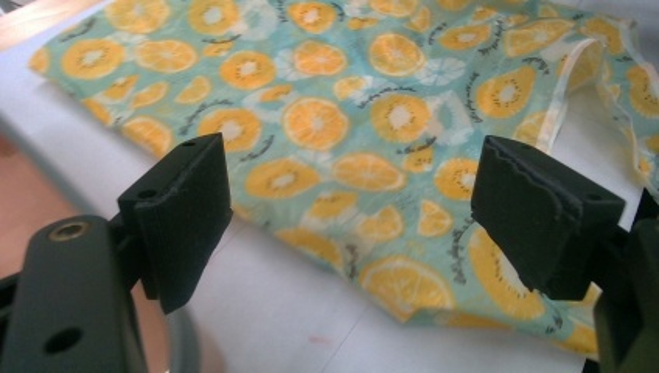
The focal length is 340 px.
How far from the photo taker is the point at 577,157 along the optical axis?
25.3 cm

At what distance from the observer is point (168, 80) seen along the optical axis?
0.266 meters

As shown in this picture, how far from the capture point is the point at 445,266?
0.531 feet

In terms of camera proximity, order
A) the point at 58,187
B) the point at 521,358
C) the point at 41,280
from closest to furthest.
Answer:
the point at 41,280 → the point at 521,358 → the point at 58,187

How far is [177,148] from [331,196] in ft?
0.356

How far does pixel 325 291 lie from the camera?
0.644ft

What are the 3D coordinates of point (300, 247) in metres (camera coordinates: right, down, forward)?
(-0.015, 0.035, 0.187)

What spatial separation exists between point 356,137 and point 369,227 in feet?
0.302

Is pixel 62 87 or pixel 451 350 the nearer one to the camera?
pixel 451 350

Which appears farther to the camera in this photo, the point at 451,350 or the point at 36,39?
the point at 36,39

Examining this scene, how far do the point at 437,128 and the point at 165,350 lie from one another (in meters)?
0.226

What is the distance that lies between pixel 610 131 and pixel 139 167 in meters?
0.363

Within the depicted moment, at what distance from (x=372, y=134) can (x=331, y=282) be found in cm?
11.2

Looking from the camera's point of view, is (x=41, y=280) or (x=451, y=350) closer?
(x=41, y=280)

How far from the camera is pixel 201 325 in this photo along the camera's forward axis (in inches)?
7.26

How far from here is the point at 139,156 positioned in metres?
0.243

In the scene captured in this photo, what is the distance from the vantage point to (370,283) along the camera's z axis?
17.3cm

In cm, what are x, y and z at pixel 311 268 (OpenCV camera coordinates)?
(-1.0, 5.0, 20.4)

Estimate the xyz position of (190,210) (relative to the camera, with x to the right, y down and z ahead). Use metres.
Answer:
(-0.033, 0.006, 0.080)

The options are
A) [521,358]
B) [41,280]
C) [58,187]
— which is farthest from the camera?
[58,187]

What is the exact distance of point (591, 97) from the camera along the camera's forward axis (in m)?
0.287

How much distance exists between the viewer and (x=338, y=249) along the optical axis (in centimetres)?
18.0

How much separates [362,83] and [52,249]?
25.5 centimetres
